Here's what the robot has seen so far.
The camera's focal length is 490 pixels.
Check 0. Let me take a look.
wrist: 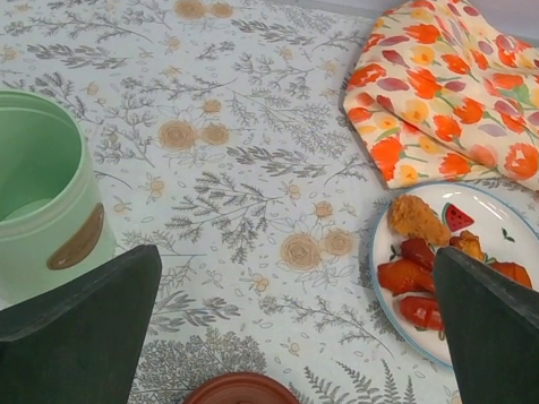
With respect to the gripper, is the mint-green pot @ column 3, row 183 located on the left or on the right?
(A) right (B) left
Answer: (B)
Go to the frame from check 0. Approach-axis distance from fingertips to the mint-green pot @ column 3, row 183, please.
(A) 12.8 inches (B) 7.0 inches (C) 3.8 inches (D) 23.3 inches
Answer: (B)
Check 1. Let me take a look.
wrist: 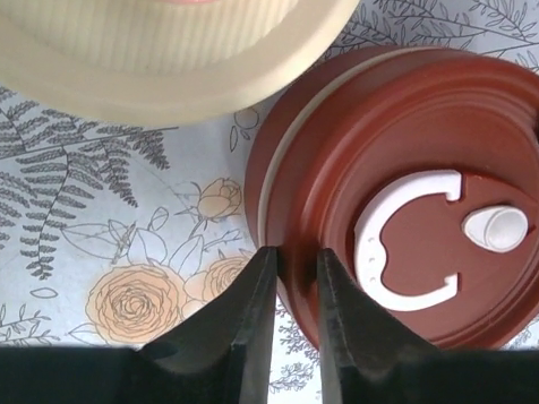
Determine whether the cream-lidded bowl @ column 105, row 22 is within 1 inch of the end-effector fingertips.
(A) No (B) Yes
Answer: (A)
